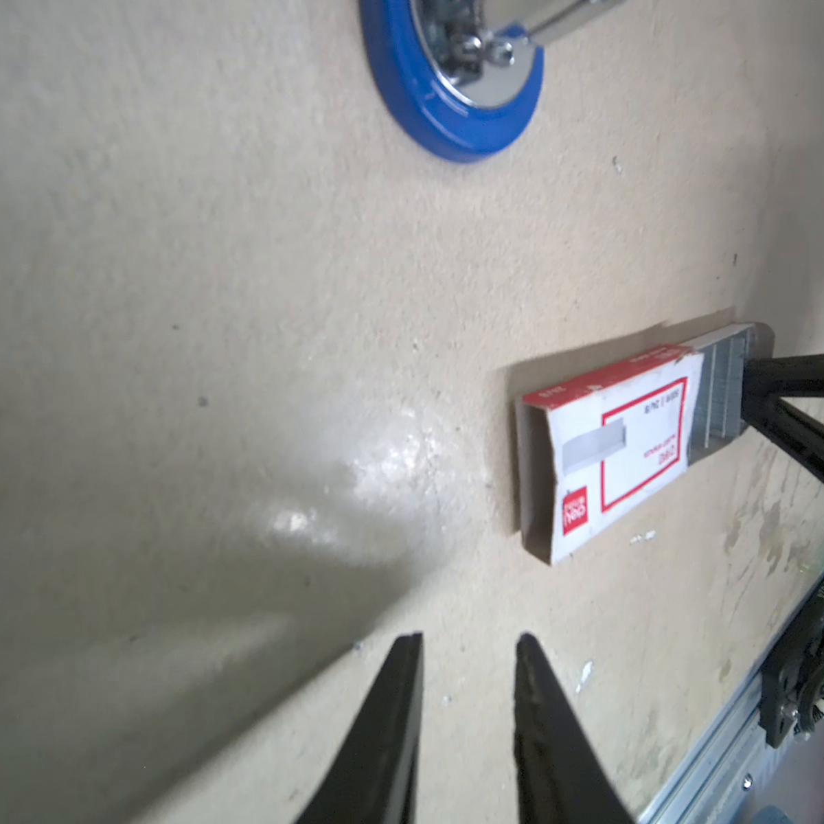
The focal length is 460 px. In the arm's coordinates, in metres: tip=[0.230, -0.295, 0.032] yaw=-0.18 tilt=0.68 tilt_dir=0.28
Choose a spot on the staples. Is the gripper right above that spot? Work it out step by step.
Staples: pixel (721, 392)
Spot straight below the gripper: (412, 613)
Offset right in the picture ≈ 0.118 m
Offset up in the picture ≈ 0.040 m
Picture right, in the arm's axes = (cos(yaw), sin(yaw)) = (cos(-0.18), sin(-0.18)) = (0.984, -0.179)
Picture up, in the arm's axes = (-sin(yaw), cos(yaw)) = (0.179, 0.984)
Move = offset right × picture right + offset up × picture up = 0.118 × (0.984, -0.179) + 0.040 × (0.179, 0.984) = (0.123, 0.018) m
New position = tip + move = (0.230, -0.295) + (0.123, 0.018) = (0.353, -0.277) m
Length of the move = √(0.123² + 0.018²) = 0.124 m
Lined up (within 0.02 m)? 0.124 ≥ 0.02, so no
